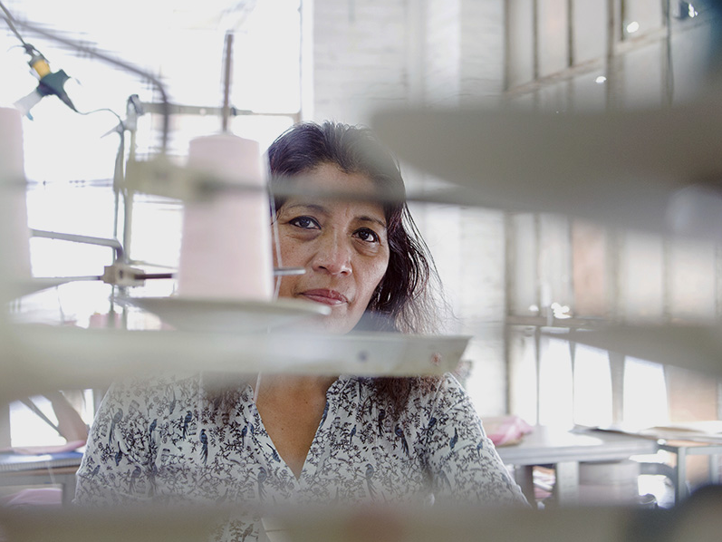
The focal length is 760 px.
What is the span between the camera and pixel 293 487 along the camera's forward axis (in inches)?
28.0

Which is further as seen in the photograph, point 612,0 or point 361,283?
point 612,0

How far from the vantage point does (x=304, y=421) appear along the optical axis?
84 cm

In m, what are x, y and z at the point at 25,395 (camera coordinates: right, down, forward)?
(-0.11, 0.04, 0.24)

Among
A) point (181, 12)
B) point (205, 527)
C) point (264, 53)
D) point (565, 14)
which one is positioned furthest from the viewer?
point (565, 14)

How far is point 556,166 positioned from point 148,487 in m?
0.60

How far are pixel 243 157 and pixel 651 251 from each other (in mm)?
171

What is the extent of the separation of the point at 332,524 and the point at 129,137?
0.59 ft

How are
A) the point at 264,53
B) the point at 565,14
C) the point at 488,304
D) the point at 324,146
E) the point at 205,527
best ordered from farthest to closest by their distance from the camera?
the point at 565,14 > the point at 264,53 > the point at 324,146 > the point at 488,304 > the point at 205,527

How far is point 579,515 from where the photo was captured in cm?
29

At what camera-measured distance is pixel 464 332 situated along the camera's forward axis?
0.31 meters

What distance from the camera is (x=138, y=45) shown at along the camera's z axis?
0.33 metres

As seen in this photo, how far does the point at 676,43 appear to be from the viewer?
0.98 feet

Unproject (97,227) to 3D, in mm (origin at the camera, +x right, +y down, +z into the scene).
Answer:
(-125, -21, 358)

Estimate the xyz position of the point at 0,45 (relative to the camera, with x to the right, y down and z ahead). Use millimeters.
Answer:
(-143, -89, 298)

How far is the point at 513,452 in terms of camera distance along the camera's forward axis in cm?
191

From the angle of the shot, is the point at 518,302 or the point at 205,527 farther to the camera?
the point at 518,302

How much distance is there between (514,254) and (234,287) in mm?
121

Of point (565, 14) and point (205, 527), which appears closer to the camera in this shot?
point (205, 527)

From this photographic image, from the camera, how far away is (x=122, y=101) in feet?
1.08

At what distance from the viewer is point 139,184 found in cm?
25

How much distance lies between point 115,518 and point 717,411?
0.24 m

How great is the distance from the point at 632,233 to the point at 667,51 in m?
0.07
